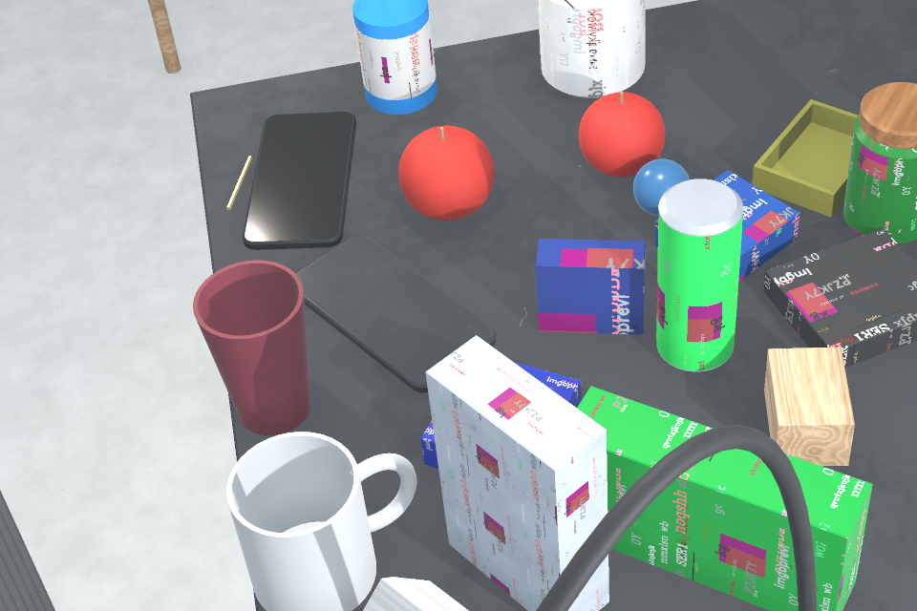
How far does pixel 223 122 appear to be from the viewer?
4.288 ft

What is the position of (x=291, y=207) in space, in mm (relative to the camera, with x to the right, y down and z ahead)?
(-128, -75, 1212)

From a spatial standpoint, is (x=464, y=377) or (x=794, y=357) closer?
(x=464, y=377)

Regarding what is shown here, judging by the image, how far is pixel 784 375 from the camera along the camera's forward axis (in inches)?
39.73

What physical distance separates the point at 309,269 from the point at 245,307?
0.121 metres

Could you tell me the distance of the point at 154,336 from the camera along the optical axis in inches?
95.55

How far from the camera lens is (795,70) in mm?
1297

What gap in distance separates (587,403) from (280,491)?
0.653 feet

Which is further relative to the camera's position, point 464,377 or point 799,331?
point 799,331

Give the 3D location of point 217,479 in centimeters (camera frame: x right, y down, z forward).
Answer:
(-33.9, 24.5, 221.7)

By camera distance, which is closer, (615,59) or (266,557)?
(266,557)

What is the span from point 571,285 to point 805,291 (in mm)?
163

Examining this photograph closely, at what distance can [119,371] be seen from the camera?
238.0cm

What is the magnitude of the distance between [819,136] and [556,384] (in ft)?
1.131

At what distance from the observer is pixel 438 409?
887mm

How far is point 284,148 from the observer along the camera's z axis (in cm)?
126.4

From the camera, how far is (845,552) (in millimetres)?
863
